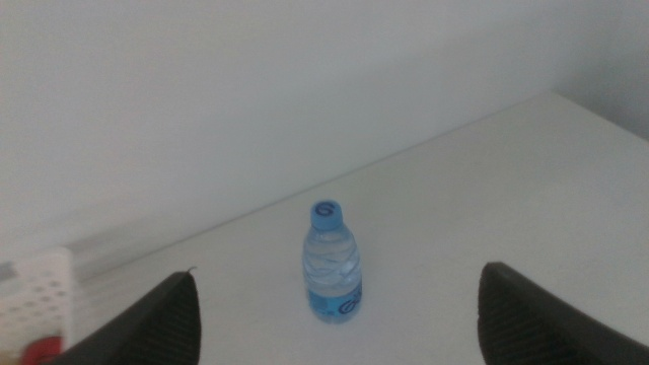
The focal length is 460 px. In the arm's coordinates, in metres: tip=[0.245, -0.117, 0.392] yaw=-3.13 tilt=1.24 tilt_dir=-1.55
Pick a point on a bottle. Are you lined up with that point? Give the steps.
Bottle: pixel (330, 252)
Where the gripper would land if lowered vertically: below the picture
Offset right in the picture ≈ -0.014 m
Offset up in the picture ≈ 0.235 m
Picture right, in the arm's axes = (cos(yaw), sin(yaw)) = (cos(-3.13), sin(-3.13)) = (-1.000, -0.012)
Picture up, in the arm's axes = (-sin(yaw), cos(yaw)) = (0.012, -1.000)
Move = offset right · picture right + offset up · picture up = -0.014 · (-1.000, -0.012) + 0.235 · (0.012, -1.000) = (0.017, -0.235) m
New position = tip + move = (0.245, -0.117) + (0.017, -0.235) = (0.262, -0.352) m
Distance to move = √(0.017² + (-0.235)²) = 0.236 m
Lined up (within 0.02 m)? 0.236 ≥ 0.02, so no
